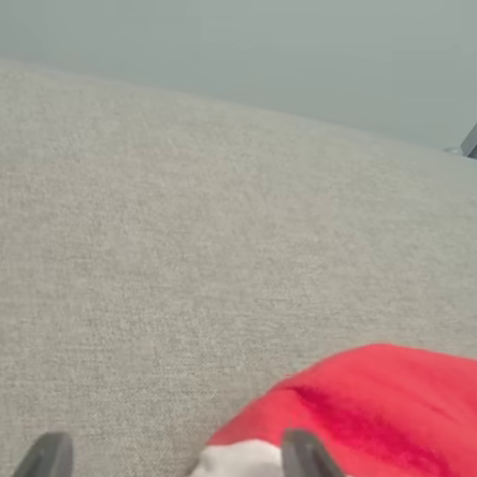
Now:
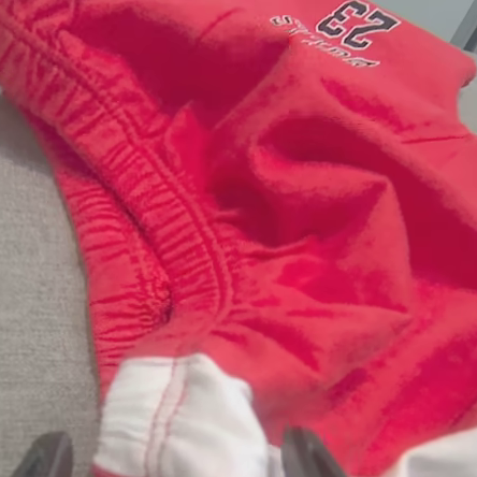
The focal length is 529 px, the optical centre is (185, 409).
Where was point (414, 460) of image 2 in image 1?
out of view
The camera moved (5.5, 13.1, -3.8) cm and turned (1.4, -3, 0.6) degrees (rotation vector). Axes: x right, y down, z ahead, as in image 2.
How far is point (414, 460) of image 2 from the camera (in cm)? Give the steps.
Match in image 1: out of view, so can't triangulate
Estimated depth ≈ 12.6 cm
